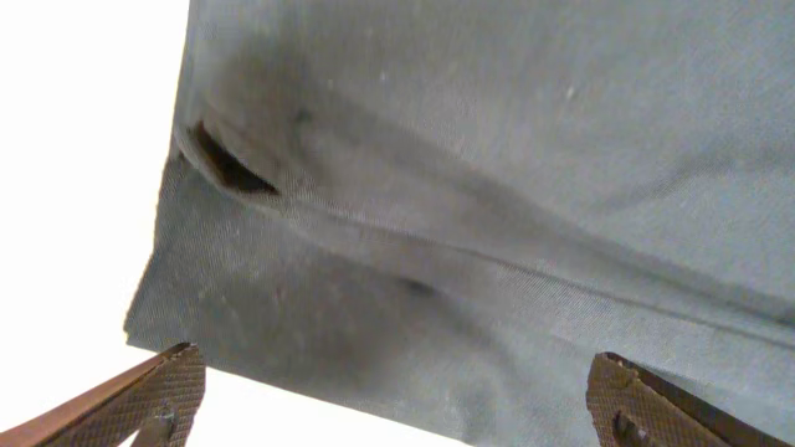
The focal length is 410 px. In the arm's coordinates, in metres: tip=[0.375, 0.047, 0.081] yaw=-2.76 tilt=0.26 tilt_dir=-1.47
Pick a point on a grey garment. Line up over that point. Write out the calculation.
Grey garment: at (492, 209)
Where the gripper would land: (382, 259)
Error right in the picture ≈ 0.049 m
Error up in the picture ≈ 0.022 m
Picture right, in the arm's axes = (cos(yaw), sin(yaw)) = (cos(-2.76), sin(-2.76)) = (-0.928, -0.372)
Picture up, in the arm's axes = (-sin(yaw), cos(yaw)) = (0.372, -0.928)
Move = error right × picture right + error up × picture up = 0.049 × (-0.928, -0.372) + 0.022 × (0.372, -0.928) = (-0.037, -0.039) m
Target = tip + move = (0.375, 0.047) + (-0.037, -0.039) = (0.338, 0.008) m
Length of the move = √((-0.037)² + (-0.039)²) = 0.054 m
Lined up before the move (within 0.02 m)? 0.054 ≥ 0.02, so no
